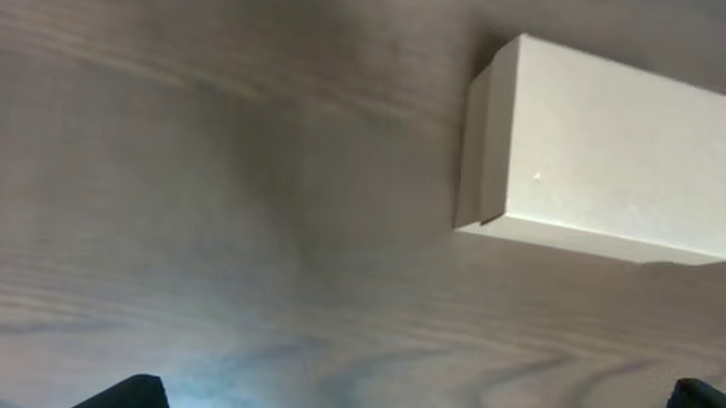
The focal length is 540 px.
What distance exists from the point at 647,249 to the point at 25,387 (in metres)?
0.456

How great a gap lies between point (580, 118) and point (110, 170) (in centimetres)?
34.2

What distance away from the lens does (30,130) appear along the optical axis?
1.311ft

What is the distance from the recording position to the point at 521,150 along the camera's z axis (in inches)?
14.25

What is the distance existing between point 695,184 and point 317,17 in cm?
33.1

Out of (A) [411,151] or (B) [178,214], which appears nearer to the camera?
(B) [178,214]

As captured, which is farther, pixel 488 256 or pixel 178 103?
pixel 488 256

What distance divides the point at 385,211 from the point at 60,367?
0.254 meters

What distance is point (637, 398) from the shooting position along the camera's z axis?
462 millimetres

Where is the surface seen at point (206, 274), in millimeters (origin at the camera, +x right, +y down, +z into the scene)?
(-114, 52, 407)

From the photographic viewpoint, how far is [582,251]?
47.3 cm

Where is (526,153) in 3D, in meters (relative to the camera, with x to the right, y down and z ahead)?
(0.113, -0.035, 0.362)

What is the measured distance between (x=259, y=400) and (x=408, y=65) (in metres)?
0.297

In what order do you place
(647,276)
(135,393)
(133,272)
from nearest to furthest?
(135,393) → (133,272) → (647,276)

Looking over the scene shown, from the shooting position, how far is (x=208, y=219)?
41.3 centimetres

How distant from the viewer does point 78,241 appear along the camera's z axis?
0.393 m

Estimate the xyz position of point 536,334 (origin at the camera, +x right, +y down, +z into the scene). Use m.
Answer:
(0.150, 0.113, 0.452)

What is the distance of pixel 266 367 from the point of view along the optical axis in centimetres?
40.4

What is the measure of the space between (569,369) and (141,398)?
43.6cm

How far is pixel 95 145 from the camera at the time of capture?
406 mm

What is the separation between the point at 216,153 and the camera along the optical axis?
42.3cm

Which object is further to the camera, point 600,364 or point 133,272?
point 600,364

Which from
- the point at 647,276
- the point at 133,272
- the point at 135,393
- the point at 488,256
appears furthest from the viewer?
the point at 647,276
